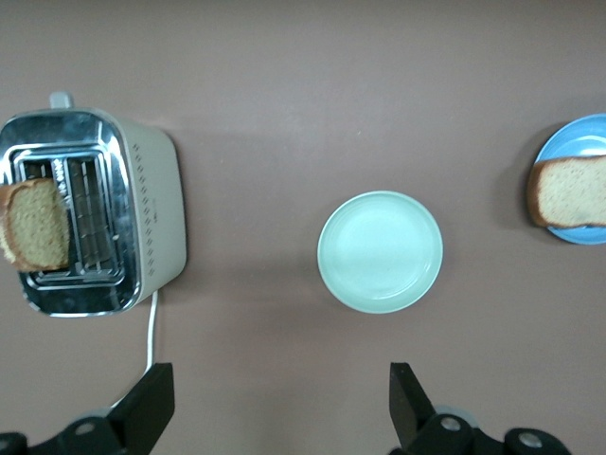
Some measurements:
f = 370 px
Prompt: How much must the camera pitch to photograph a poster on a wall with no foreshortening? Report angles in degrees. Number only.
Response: 82

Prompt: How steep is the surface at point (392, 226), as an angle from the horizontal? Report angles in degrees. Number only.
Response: 2

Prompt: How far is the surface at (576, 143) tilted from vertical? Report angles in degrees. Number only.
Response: 79

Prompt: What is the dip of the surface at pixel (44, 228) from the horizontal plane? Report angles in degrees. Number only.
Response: 80

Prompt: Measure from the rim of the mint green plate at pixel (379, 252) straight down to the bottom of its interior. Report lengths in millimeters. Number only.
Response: 14

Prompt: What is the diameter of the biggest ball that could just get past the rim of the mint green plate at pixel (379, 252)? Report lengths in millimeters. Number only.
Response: 187

